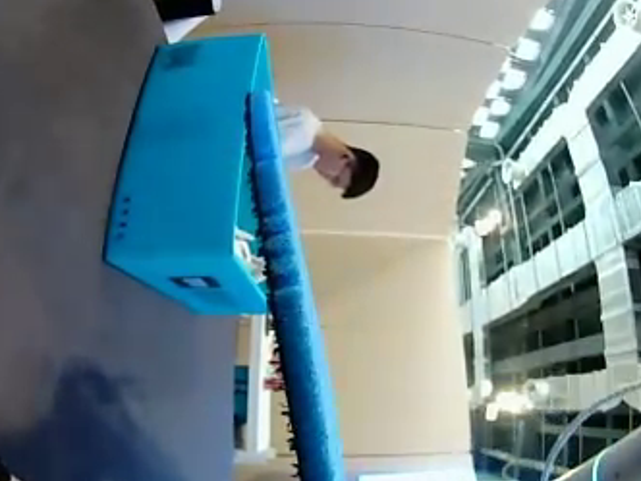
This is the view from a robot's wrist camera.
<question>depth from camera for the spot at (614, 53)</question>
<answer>159.6 inches</answer>
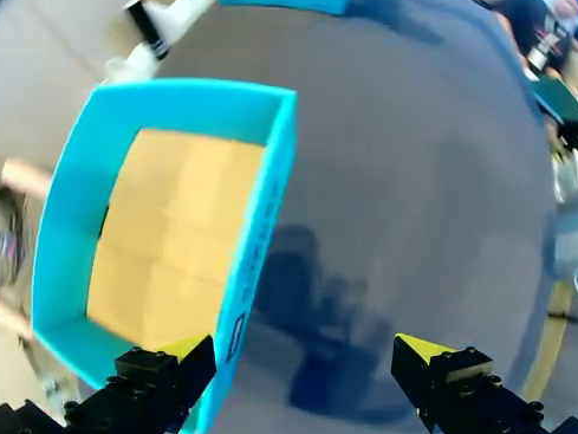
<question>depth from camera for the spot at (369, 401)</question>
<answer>11.6 inches</answer>
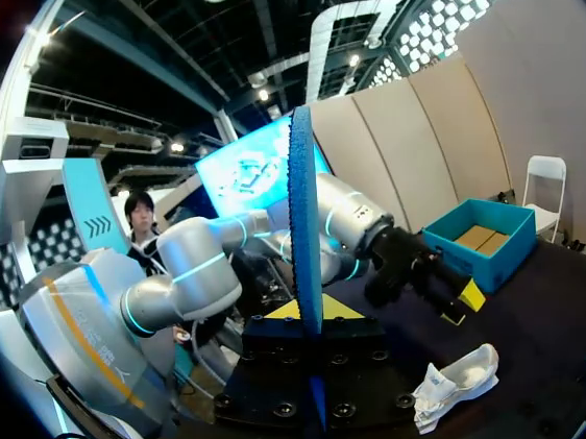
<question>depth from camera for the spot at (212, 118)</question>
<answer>199.3 inches</answer>
